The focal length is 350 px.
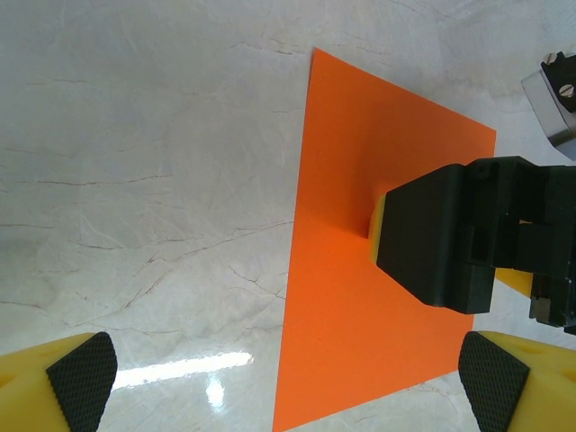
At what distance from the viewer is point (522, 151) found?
0.318 meters

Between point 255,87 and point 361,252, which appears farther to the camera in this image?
point 361,252

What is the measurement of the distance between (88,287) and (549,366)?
136 millimetres

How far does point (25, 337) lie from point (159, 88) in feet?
0.326

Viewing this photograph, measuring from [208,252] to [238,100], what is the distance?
67mm

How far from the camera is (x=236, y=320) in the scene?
0.163 metres

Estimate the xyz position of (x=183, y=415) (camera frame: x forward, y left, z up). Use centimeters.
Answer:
(15.1, 4.3, -8.6)

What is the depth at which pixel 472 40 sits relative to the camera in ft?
0.835

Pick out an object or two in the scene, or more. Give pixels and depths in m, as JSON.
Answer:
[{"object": "sheet", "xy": [360, 306], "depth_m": 0.210}]

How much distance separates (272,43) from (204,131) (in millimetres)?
54

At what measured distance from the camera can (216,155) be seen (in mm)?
150

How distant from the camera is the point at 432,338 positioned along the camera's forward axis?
0.259 meters

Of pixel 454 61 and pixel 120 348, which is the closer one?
pixel 120 348

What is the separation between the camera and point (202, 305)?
15.2cm

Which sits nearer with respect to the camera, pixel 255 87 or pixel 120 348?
pixel 120 348

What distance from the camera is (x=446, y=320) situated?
10.55 inches

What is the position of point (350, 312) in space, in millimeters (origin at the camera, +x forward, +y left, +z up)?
(206, -40, -56)

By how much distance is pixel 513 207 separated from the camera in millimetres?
134
